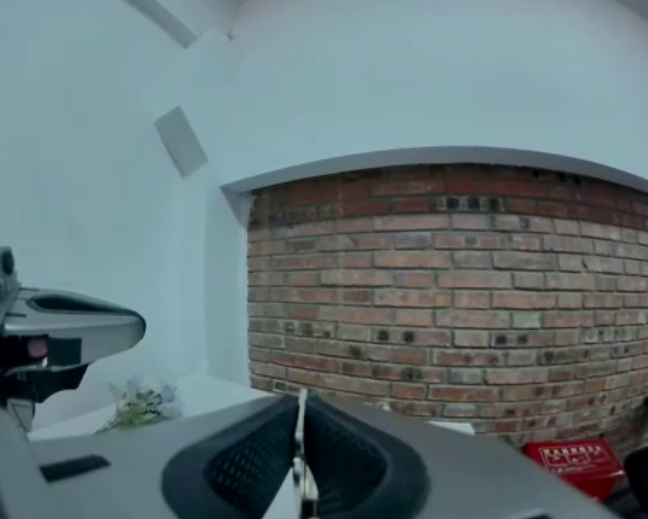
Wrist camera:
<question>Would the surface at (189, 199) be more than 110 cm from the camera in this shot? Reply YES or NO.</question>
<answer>NO</answer>
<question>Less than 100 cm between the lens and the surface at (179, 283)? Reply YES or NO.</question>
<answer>YES</answer>
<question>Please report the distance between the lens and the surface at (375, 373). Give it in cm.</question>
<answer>61.9 cm</answer>
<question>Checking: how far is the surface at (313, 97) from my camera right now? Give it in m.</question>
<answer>0.634 m</answer>
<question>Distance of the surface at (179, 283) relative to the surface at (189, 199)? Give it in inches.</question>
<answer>11.9 in</answer>
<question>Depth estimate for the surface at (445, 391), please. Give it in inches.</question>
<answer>21.7 in</answer>
